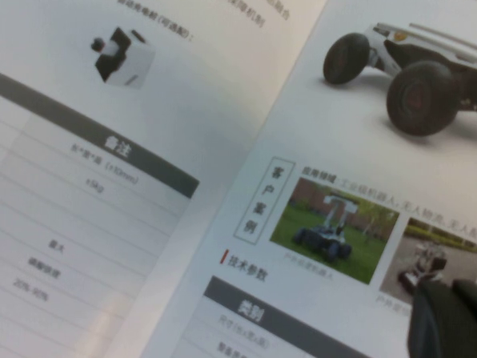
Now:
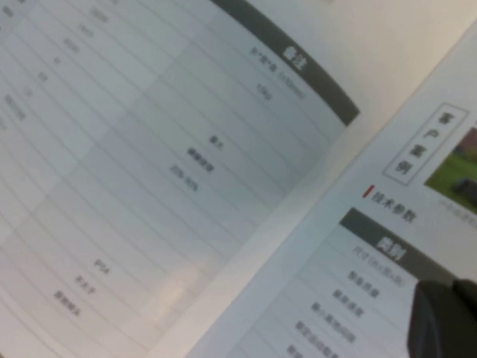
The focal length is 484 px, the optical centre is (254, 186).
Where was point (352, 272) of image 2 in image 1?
[221, 343]
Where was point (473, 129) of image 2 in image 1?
[301, 179]
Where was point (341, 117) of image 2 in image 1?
[181, 191]
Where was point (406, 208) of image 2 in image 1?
[258, 267]
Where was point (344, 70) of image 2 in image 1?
[174, 147]
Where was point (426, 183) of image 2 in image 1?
[271, 239]
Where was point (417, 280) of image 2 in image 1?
[278, 338]
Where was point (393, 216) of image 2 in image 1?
[248, 278]
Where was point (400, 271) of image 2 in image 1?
[262, 332]
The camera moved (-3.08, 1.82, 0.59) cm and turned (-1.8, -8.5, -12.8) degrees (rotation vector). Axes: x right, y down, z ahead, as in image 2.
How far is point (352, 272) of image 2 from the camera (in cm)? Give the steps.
In image 1: (221, 343)
Lens distortion: small
With the camera's turn undone = (221, 343) rotated by (1.8, 8.5, 12.8) degrees = (260, 323)
Shift in x = 260 − 352 = -92 px
Pixels from centre = 260 − 254 = 6 px
Depth = (focal length × move right − pixels from centre × move ahead) / shift = (484 × (-3.08) − 6 × 0.59) / (-92) = (-1490.72 − 3.54) / (-92) = -1494.26 / (-92) = 16.2 cm
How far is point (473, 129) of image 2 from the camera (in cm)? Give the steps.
In image 1: (301, 179)
Lens distortion: small
With the camera's turn undone = (301, 179) rotated by (1.8, 8.5, 12.8) degrees = (377, 183)
Shift in x = 377 − 473 = -96 px
Pixels from centre = 377 − 254 = 123 px
Depth = (focal length × move right − pixels from centre × move ahead) / shift = (484 × (-3.08) − 123 × 0.59) / (-96) = (-1490.72 − 72.57) / (-96) = -1563.29 / (-96) = 16.3 cm
